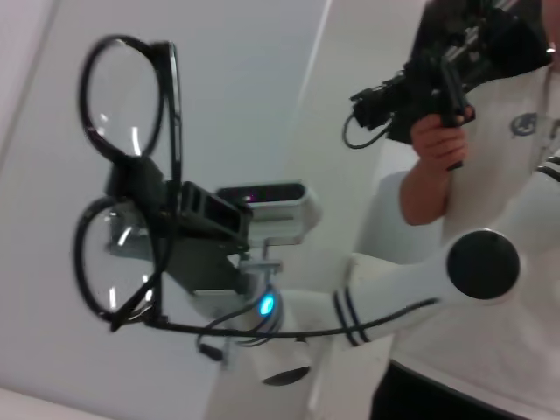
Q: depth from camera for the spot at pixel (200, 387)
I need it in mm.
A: Approximately 786 mm.
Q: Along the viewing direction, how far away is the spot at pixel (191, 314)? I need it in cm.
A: Depth: 78.8 cm.
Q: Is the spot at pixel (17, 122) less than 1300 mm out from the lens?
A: Yes
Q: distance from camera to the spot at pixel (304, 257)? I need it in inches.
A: The depth is 66.1 in.
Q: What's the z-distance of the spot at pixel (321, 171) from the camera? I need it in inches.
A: 66.8 in, roughly.
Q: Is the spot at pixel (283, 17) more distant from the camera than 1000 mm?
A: No
